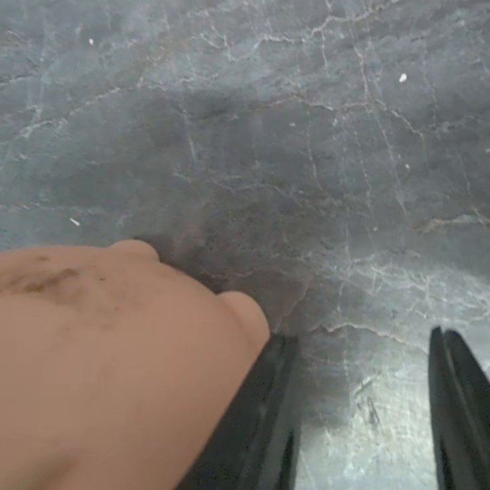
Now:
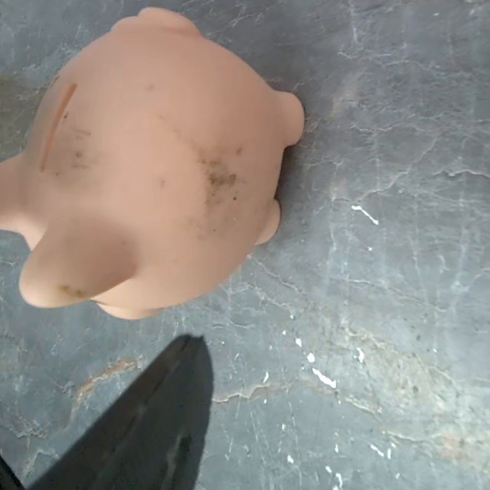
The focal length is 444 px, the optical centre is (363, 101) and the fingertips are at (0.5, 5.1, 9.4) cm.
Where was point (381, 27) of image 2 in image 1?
[225, 140]
